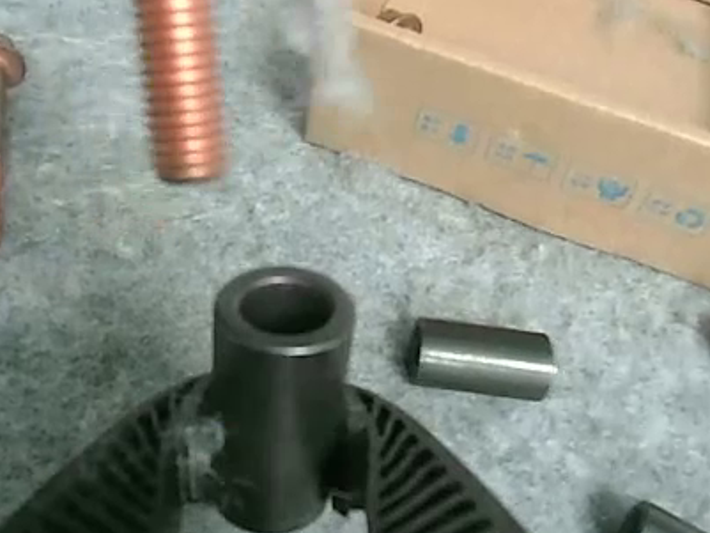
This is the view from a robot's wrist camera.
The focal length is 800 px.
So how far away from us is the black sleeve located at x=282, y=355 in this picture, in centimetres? Roughly 9.6 centimetres.
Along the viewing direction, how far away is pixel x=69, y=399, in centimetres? Roughly 19.1 centimetres.
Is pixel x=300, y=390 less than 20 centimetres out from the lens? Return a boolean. True
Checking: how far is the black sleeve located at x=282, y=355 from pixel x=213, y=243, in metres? Roughly 0.135 metres.
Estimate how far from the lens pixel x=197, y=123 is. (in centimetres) Roughly 8.9 centimetres.
